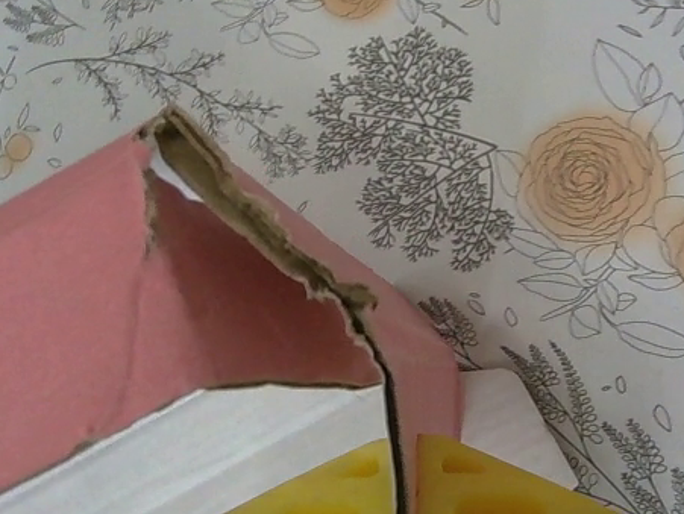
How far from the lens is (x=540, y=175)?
0.564 ft

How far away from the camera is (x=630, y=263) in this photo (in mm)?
159

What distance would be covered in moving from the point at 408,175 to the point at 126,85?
117 mm

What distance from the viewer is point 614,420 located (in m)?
0.153

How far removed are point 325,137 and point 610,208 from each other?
0.306 feet

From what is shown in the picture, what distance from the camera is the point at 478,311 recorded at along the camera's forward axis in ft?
0.560

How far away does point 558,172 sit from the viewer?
0.170 metres

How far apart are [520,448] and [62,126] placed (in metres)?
0.201

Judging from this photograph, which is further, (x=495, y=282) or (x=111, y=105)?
(x=111, y=105)

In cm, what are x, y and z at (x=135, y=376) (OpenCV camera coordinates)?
(-1.7, 1.0, 5.0)

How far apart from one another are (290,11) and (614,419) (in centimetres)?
17.1

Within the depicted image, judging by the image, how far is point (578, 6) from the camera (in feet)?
0.582

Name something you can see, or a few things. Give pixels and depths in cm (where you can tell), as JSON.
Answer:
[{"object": "ragged tear", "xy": [269, 250]}, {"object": "paper box", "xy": [47, 334], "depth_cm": 5.3}]

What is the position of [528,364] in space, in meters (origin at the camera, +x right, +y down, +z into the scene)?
(0.053, 0.030, 0.163)

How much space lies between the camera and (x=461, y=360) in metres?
0.170

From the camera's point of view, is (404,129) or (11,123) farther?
(11,123)

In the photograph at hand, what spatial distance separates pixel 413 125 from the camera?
0.188 meters

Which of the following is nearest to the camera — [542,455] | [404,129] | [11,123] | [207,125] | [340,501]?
[340,501]
